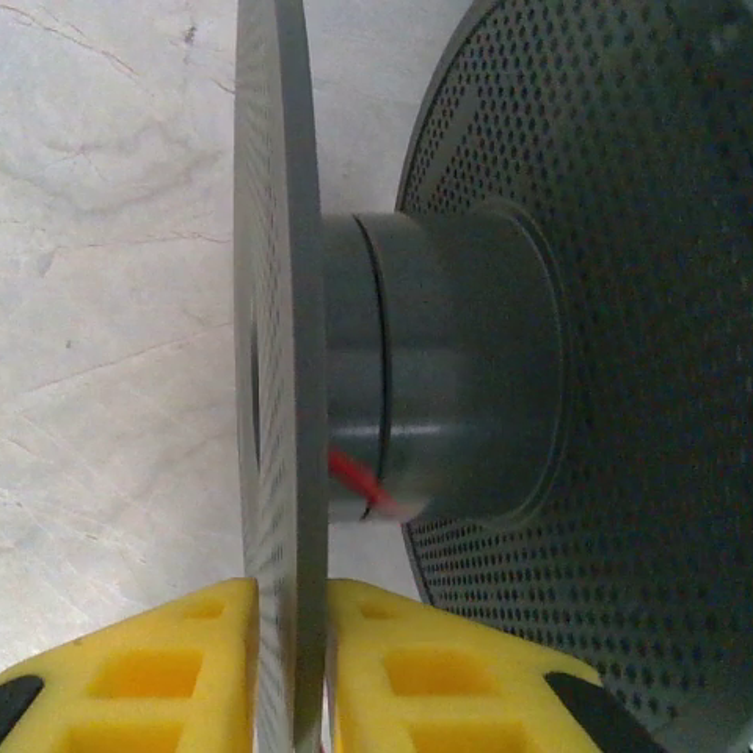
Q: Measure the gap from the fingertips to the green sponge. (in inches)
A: can't see any green sponge
Q: fingertips to the hub at (440, 378), full move in tool frame pls
(in inches)
A: right 1.2 in, up 0.6 in and forward 1.9 in
